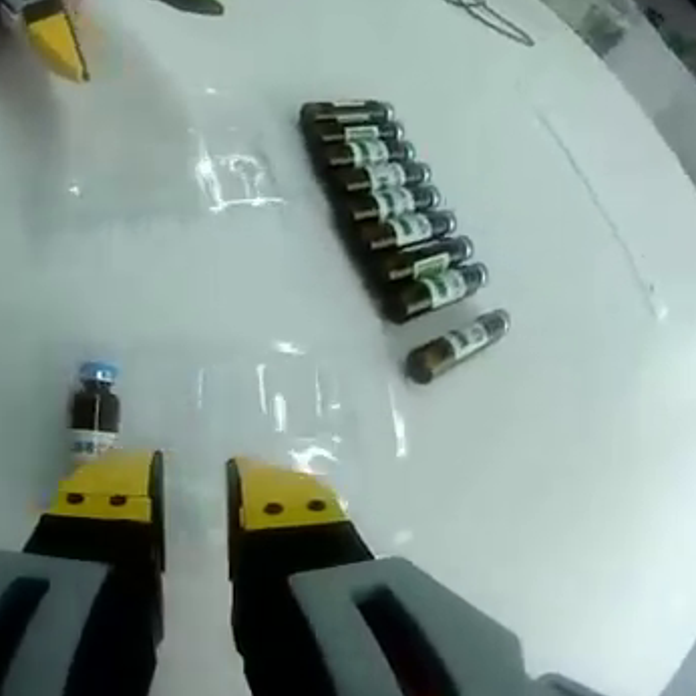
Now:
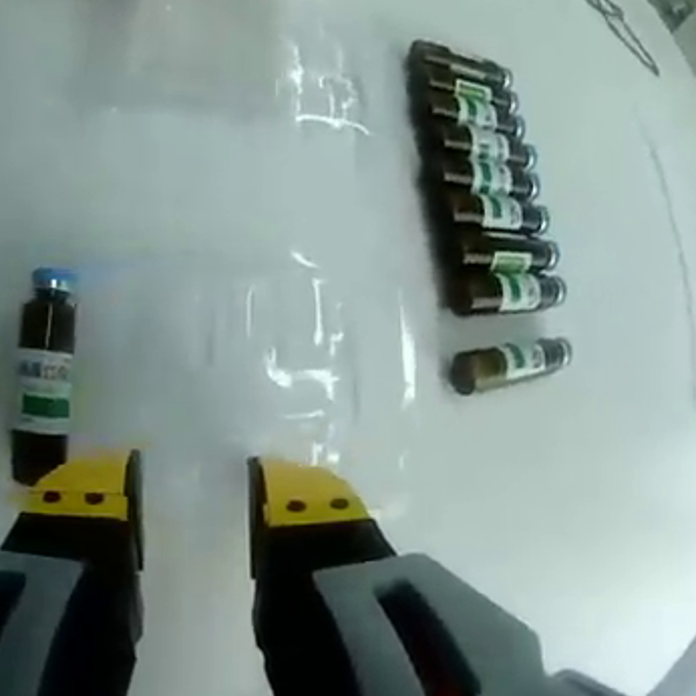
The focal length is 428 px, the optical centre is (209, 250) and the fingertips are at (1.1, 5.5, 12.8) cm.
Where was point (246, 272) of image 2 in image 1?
[215, 346]
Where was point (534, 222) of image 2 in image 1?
[442, 226]
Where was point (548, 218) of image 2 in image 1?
[453, 218]
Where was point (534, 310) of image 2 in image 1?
[463, 297]
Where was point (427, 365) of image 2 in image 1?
[386, 371]
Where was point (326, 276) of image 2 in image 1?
[281, 329]
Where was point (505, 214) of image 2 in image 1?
[415, 228]
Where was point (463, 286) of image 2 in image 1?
[396, 299]
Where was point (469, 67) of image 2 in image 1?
[353, 113]
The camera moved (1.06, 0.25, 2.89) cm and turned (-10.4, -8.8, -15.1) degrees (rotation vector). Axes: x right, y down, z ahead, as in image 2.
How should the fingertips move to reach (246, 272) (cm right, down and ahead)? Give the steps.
Match in image 1: (215, 346)
Lens distortion: small
With the camera's turn undone = (215, 346) rotated by (10.4, 8.8, 15.1) degrees = (265, 275)
Shift in x = 265 - 246 = 19 px
Pixels from centre = 265 - 209 = 56 px
Depth = (focal length * move right - pixels from centre * move ahead) / shift = (428 * 1.06 - 56 * 2.89) / 19 = (453.68 - 161.84) / 19 = 291.84 / 19 = 15.4 cm
Right of the camera = (x - centre x) * depth / focal length = (246 - 209) * 15.4 / 428 = 1.3 cm
Down from the camera = (y - centre y) * depth / focal length = (272 - 250) * 15.4 / 428 = 0.8 cm
From the fingertips = (right, down, depth) - fingertips = (1.3, 0.8, 15.4) - (1.1, 5.5, 12.8) = (0.2, -4.7, 2.6) cm
Would closing now pinch that exact spot? no
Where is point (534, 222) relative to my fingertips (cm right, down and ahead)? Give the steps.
Match in image 1: (442, 226)
Lens distortion: too large to triangulate
Estimated depth: about 15.8 cm
Right of the camera: about 15.2 cm
Down from the camera: about -1.3 cm
From the fingertips = (right, down, depth) - fingertips = (15.2, -1.3, 15.8) - (1.1, 5.5, 12.8) = (14.1, -6.8, 3.0) cm
Would closing now pinch that exact spot? no
